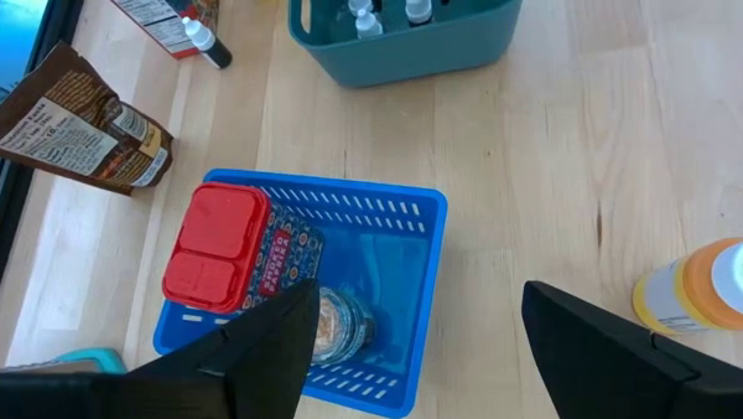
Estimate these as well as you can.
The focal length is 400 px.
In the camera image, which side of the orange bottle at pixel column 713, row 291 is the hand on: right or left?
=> left
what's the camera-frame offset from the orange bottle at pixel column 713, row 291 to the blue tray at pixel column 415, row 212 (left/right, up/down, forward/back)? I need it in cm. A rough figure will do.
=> left by 10 cm, up by 3 cm, forward by 8 cm
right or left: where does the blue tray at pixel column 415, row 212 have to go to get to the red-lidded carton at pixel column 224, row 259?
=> left
